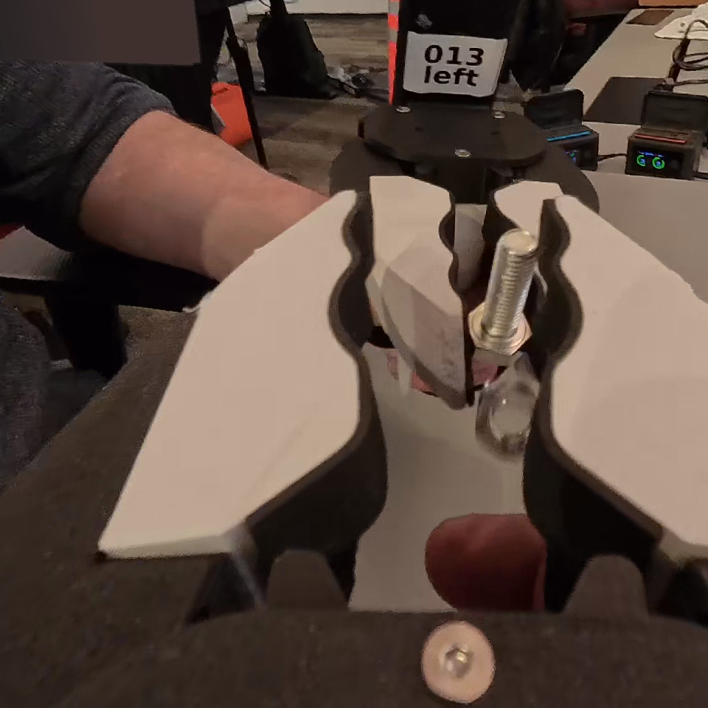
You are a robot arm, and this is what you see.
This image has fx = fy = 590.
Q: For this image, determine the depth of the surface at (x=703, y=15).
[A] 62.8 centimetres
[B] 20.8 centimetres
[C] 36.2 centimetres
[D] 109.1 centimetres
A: D
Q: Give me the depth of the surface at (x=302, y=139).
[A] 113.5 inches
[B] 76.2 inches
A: A
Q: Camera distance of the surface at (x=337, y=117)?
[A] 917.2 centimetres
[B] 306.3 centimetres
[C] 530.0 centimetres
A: B
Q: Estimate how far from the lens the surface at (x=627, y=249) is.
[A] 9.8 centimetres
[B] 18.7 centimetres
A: A
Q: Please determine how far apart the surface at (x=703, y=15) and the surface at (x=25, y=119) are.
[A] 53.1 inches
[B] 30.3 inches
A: A
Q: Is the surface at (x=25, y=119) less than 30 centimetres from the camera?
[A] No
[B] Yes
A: A
